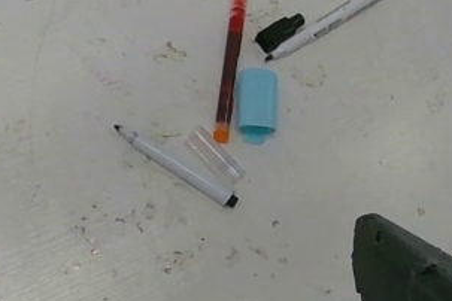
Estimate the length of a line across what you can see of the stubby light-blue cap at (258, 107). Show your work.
Actual span ≈ 4.7 cm
Edges: (258, 67), (258, 143)
Span in the image = 143 − 67 = 76 px
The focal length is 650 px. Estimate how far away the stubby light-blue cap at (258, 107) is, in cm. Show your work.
Depth = focal length × actual span / span in the image = 650 × 4.7 / 76 = 40.2 cm
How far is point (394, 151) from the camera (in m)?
0.415
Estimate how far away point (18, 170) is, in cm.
38.1
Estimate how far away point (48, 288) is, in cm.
36.2
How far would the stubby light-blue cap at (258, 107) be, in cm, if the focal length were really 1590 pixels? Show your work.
Depth = focal length × actual span / span in the image = 1590 × 4.7 / 76 = 98.3 cm
